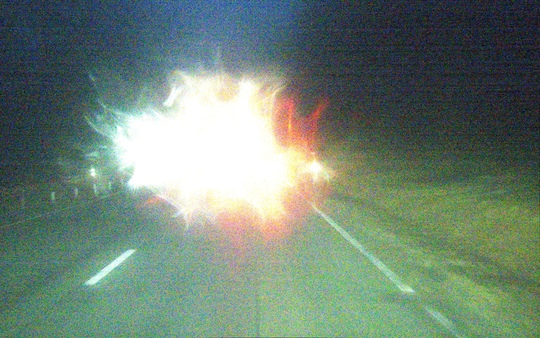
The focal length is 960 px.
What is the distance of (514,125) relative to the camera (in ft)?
80.0

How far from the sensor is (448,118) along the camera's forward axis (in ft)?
112

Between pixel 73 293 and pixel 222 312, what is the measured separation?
2.36 meters

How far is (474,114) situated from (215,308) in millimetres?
25575

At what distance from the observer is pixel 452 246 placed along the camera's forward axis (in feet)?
48.7

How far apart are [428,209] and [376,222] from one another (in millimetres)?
2619

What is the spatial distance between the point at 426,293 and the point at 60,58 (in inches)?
1466

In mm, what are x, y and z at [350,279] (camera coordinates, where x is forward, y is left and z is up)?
(11701, -1004, -1376)

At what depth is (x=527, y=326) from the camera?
25.0 feet

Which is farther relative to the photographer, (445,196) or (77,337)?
(445,196)

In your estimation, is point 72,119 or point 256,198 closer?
point 256,198

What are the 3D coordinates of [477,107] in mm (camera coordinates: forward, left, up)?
(29631, -6437, 1770)

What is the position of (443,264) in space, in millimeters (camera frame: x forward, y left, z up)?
(11931, -2177, -1208)

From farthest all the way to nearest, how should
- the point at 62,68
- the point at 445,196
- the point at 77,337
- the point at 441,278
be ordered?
the point at 62,68
the point at 445,196
the point at 441,278
the point at 77,337

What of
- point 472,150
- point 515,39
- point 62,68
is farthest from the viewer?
point 62,68

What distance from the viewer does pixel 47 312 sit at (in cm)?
943

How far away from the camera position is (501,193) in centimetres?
1935

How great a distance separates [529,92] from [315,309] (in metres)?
15.7

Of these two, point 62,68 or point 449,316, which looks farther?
point 62,68

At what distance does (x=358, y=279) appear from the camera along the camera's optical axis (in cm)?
1183

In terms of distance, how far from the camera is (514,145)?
24.7 meters

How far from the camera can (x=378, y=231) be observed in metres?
16.8

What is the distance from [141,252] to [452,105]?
21.5m
